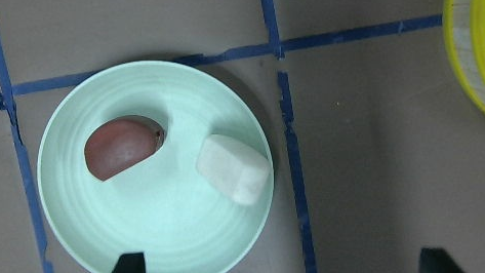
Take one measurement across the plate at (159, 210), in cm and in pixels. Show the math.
Actual size ~ 19.5 cm
Opposite edges: (41, 144), (269, 206)
Apparent size = sqrt((269 - 41)**2 + (206 - 144)**2) = 236 px
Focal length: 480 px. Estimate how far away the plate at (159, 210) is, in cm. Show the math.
Distance = focal length * actual size / apparent size = 480 * 19.5 / 236 = 39.7 cm
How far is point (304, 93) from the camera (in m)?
0.42
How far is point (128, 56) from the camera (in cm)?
42.2
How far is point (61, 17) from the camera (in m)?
0.42
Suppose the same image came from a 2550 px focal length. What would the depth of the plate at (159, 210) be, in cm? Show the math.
Distance = focal length * actual size / apparent size = 2550 * 19.5 / 236 = 210.7 cm
